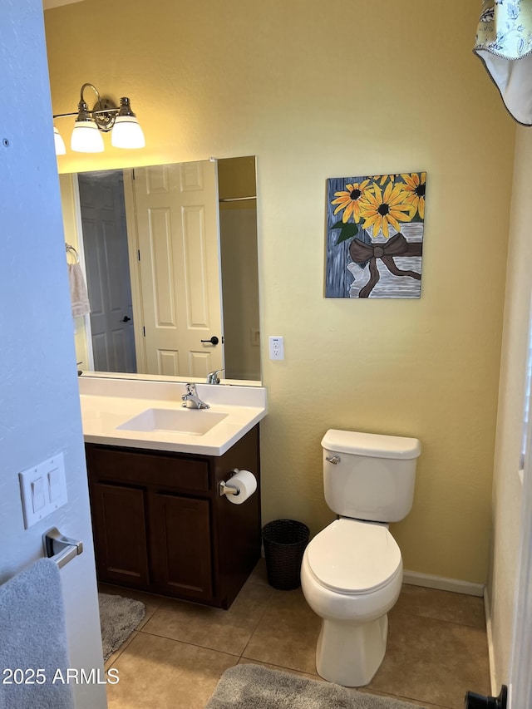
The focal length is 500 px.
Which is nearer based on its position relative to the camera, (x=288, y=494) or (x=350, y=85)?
(x=350, y=85)

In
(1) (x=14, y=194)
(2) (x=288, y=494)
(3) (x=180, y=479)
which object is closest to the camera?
(1) (x=14, y=194)

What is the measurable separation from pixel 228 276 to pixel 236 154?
579 millimetres

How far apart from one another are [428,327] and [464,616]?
4.32 feet

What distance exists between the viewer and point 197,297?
8.38ft

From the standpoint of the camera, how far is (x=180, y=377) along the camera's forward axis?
2662 mm

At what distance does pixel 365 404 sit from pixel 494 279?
79 centimetres

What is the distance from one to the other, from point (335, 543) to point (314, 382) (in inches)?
30.1

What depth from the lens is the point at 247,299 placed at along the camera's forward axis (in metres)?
2.47

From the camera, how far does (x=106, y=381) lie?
9.14ft

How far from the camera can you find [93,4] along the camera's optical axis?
7.95 feet

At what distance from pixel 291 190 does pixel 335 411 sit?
108cm

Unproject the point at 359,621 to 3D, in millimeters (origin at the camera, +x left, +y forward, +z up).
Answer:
(-332, 1763, -948)

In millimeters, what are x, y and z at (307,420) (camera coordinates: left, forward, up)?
(-211, 2492, -334)

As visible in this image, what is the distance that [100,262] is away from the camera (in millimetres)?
2686

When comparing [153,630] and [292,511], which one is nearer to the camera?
[153,630]

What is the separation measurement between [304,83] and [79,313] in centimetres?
162

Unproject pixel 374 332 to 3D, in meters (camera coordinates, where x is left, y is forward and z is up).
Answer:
(-0.50, 2.31, 0.10)

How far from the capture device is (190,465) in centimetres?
208

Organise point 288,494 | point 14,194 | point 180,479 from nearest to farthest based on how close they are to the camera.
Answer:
point 14,194 → point 180,479 → point 288,494

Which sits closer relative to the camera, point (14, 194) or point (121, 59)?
point (14, 194)

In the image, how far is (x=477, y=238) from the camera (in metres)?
2.10

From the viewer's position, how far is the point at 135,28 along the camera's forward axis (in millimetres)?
2389
